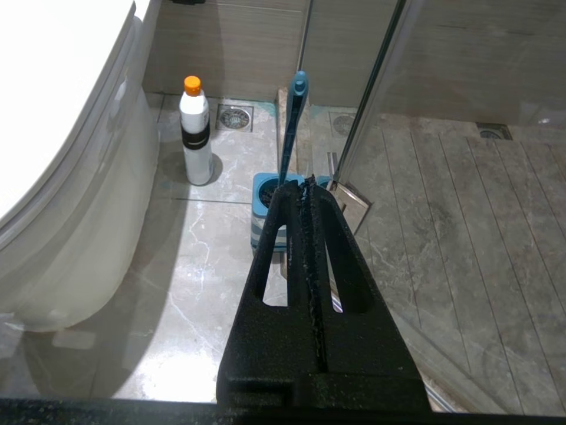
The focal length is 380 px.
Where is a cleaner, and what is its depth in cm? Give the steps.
Pixel: (196, 133)
Endpoints: (182, 131), (210, 129)
Apparent size = sqrt((210 - 182)^2 + (131 - 129)^2) = 28 px
Real size: about 5.6 cm
Depth = focal length * real size / apparent size = 380 * 5.6 / 28 = 76.0 cm
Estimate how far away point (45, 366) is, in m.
0.668
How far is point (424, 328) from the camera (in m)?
0.698
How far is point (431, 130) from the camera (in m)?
0.378
